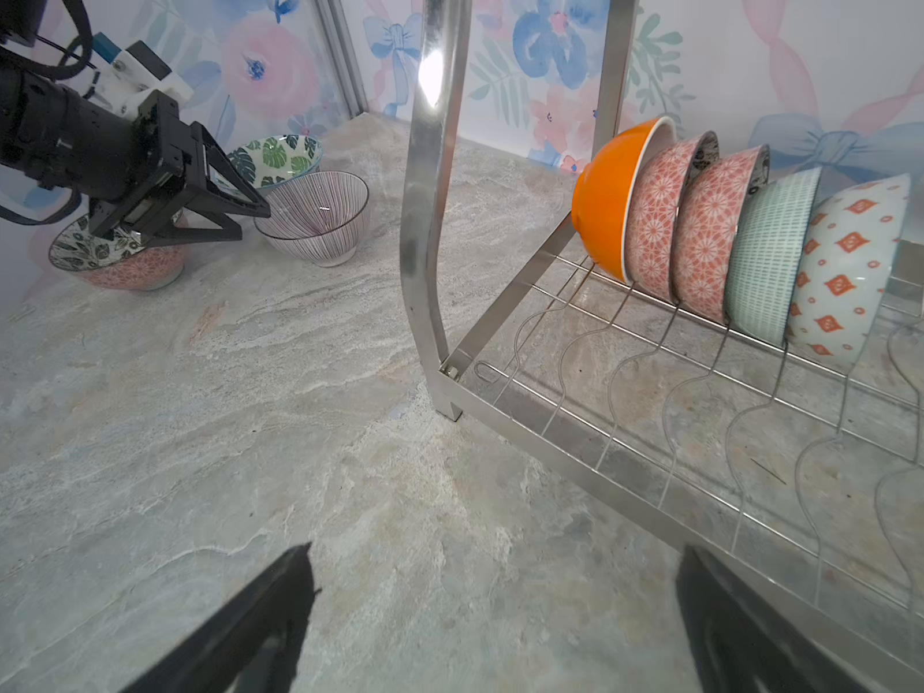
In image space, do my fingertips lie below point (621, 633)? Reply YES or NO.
NO.

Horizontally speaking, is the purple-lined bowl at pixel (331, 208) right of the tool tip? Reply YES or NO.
NO.

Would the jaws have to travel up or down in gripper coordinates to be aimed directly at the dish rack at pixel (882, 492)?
Down.

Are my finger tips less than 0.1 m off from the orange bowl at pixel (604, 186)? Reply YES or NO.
NO.

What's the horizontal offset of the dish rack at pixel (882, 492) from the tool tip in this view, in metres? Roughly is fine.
Right: 0.26 m.

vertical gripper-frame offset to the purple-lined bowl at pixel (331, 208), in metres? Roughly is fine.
Up: 0.02 m.

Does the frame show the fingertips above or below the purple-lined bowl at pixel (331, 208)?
Below.

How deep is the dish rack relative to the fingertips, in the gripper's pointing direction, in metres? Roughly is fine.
0.12 m.

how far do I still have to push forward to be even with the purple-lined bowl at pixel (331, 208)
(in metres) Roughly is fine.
0.40 m.

